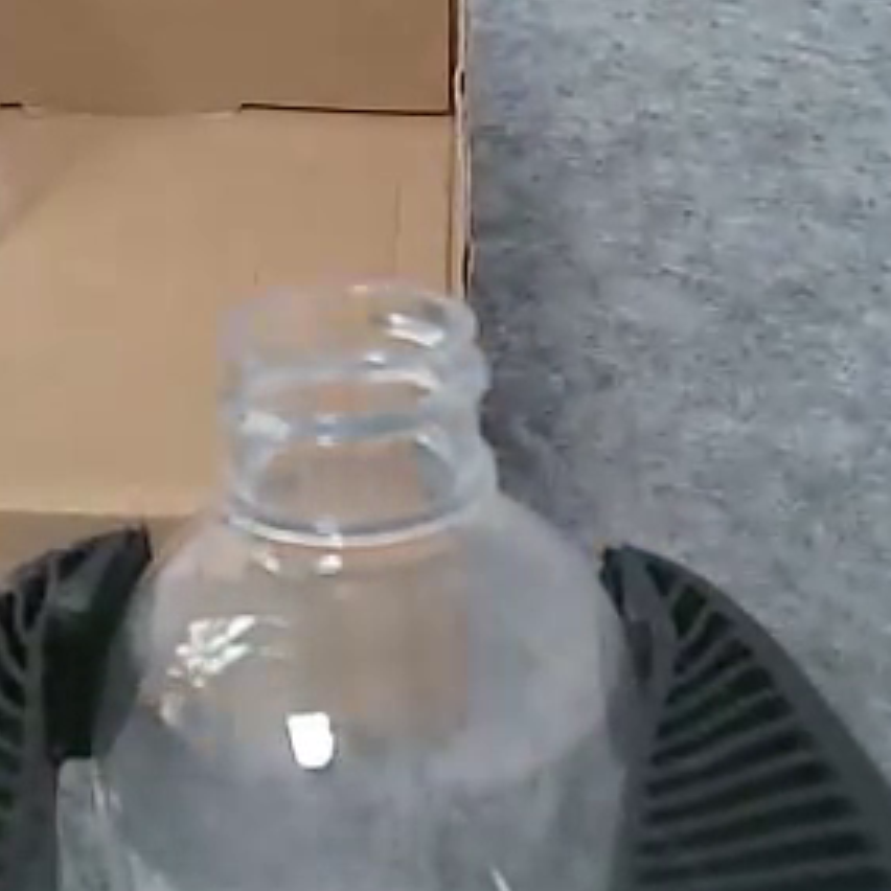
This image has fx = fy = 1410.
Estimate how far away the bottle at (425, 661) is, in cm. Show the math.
True span ≈ 4.1 cm
Endpoints: (111, 661), (622, 661)
Apparent span = 622 − 111 = 511 px
Depth = focal length × true span / apparent span = 1410 × 4.1 / 511 = 11.3 cm
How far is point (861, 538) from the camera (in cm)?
25.6
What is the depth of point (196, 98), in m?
0.334
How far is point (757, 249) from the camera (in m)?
0.309
